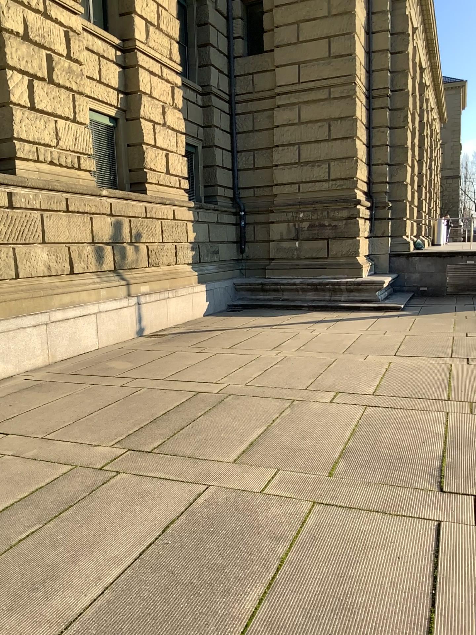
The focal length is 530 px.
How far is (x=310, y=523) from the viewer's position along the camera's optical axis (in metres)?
3.06

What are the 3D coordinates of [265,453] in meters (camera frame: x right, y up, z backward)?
(0.22, -1.12, -4.11)

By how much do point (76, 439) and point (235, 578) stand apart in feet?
7.60

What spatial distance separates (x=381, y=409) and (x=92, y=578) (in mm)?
3133

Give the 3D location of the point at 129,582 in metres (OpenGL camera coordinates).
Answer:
(-0.53, -1.33, -2.57)

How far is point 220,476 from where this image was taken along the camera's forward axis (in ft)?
12.3

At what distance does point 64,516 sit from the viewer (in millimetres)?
3250

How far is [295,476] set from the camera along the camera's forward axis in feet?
12.1

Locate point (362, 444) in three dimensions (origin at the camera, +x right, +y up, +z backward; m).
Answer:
(1.00, -1.06, -4.19)

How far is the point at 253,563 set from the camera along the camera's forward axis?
269 cm

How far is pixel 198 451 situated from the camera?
13.8 ft

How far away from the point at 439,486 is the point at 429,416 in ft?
4.29

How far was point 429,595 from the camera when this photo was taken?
2.40 m

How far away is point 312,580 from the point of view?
2545 millimetres

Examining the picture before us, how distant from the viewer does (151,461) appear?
4.03 m
